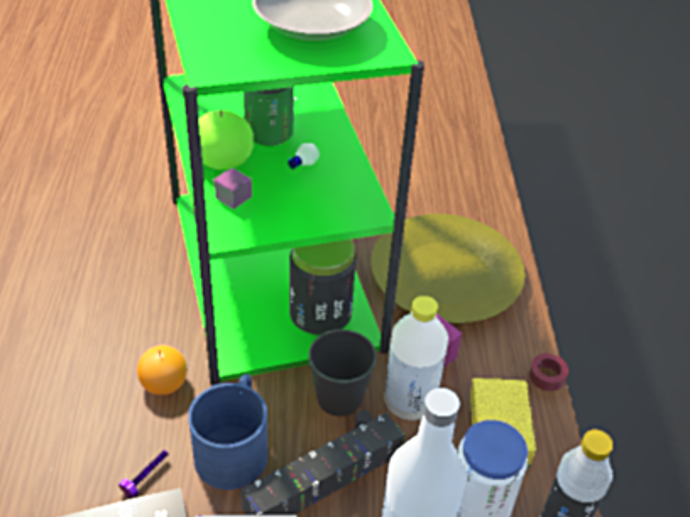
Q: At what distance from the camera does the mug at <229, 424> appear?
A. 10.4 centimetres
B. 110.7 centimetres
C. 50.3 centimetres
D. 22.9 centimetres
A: B
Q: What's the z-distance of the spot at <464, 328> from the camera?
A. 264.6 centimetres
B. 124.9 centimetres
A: B
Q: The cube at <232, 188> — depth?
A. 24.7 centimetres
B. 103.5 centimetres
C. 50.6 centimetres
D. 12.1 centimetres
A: B
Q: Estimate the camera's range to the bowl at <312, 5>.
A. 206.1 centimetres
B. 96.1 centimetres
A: B
